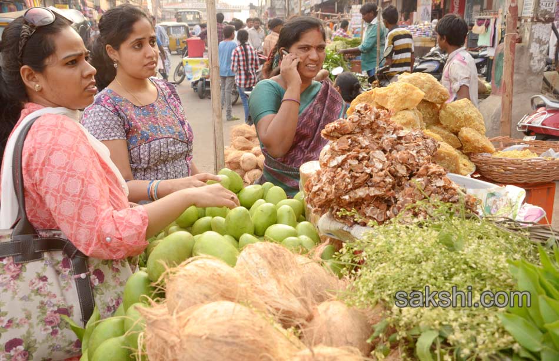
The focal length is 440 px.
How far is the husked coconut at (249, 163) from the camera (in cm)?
543.0
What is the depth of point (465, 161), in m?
3.107
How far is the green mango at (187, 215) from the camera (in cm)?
206.6
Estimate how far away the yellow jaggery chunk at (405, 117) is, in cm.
274.6
